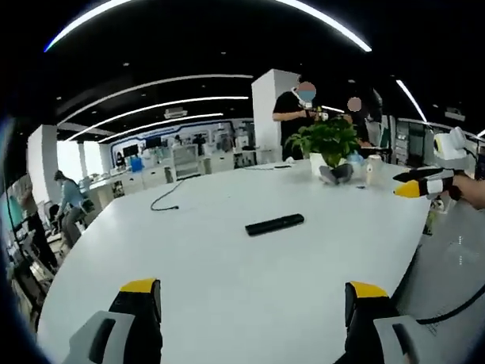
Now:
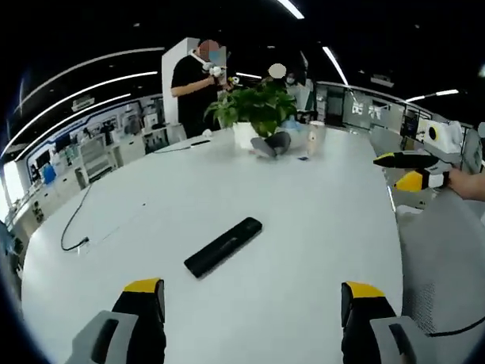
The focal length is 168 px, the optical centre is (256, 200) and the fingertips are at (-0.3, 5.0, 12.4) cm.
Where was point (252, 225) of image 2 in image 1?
[298, 218]
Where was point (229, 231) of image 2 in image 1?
[283, 217]
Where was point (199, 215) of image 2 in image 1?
[266, 208]
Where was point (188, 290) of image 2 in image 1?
[240, 242]
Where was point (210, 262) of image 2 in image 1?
[263, 229]
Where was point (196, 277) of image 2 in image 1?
[249, 235]
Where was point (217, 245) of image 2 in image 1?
[271, 222]
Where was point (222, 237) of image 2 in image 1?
[277, 219]
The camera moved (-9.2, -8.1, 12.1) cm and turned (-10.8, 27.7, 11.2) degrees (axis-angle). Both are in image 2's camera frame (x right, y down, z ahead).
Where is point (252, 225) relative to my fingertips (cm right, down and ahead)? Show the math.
Match in image 1: (298, 218)
Lens distortion: small
Without the rotation = (298, 218) rotated by (10.8, -27.7, -11.2) degrees = (215, 185)
Shift in y = 185 - 225 = -40 px
Pixels from centre = 185 - 200 = -15 px
Depth = (focal length * move down - pixels from centre * move ahead) / shift = (168 * (-8.1) - (-15) * 12.1) / (-40) = (-1360.8 - (-181.5)) / (-40) = -1179.3 / (-40) = 29.5 cm
Right of the camera = (x - centre x) * depth / focal length = (252 - 256) * 29.5 / 168 = -0.7 cm
Down from the camera = (y - centre y) * depth / focal length = (225 - 200) * 29.5 / 168 = 4.4 cm
From the fingertips = (right, down, depth) - fingertips = (-0.7, 4.4, 29.5) - (-0.3, 5.0, 12.4) = (-0.4, -0.6, 17.1) cm
Is that point where the fingertips would close? no
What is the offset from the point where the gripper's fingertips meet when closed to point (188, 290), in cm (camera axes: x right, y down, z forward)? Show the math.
Match in image 1: (240, 242)
Lens distortion: too large to triangulate
Depth by eye ≈ 19.8 cm
Right of the camera ≈ -9.6 cm
Down from the camera ≈ 12.7 cm
From the fingertips = (right, down, depth) - fingertips = (-9.6, 12.7, 19.8) - (-0.3, 5.0, 12.4) = (-9.3, 7.7, 7.4) cm
Is that point where the fingertips would close? no
